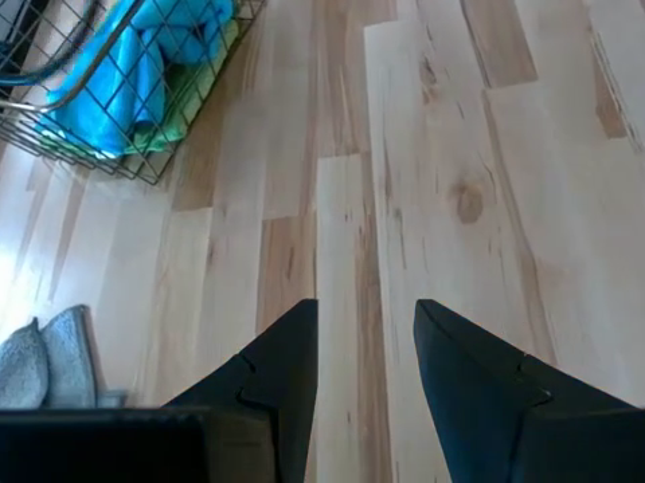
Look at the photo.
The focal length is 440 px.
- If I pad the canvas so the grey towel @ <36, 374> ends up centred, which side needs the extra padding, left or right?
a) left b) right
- a
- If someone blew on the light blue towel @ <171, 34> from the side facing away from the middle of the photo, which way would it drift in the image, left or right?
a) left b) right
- b
